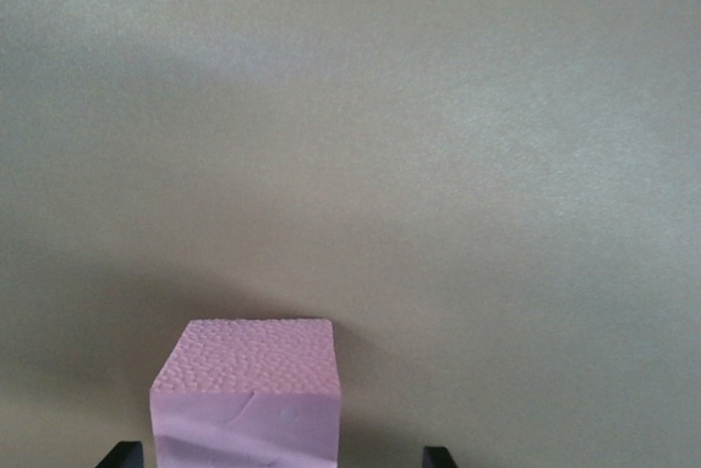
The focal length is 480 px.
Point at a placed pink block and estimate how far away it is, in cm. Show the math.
Pixel: (245, 396)
Edge pixels: (154, 432), (338, 432)
Size in the image = 338 − 154 = 184 px
True size ≈ 5.7 cm
Depth = focal length × true size / size in the image = 480 × 5.7 / 184 = 14.9 cm
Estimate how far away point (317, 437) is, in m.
0.15
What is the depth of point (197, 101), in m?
0.17
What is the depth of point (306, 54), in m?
0.17
